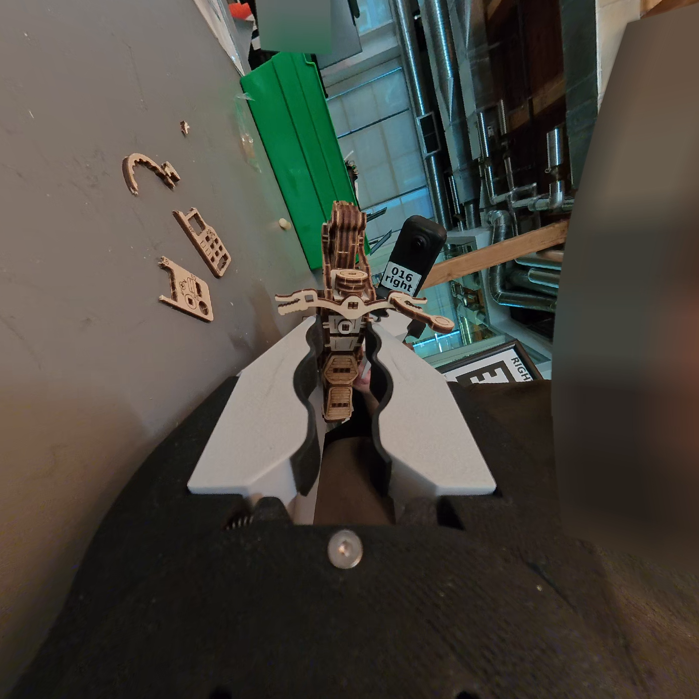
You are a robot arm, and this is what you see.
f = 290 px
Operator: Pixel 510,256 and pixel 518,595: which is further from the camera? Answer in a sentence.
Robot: From the camera's viewpoint, the farther of pixel 510,256 and pixel 518,595 is pixel 510,256.
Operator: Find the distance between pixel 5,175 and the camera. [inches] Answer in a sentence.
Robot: The photo places pixel 5,175 at a depth of 3.0in.
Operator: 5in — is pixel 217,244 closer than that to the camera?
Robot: No
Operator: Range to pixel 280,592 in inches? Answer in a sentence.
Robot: The estimated depth of pixel 280,592 from the camera is 1.8in.
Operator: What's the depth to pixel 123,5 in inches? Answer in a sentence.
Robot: The distance from the camera to pixel 123,5 comes out to 6.4in.
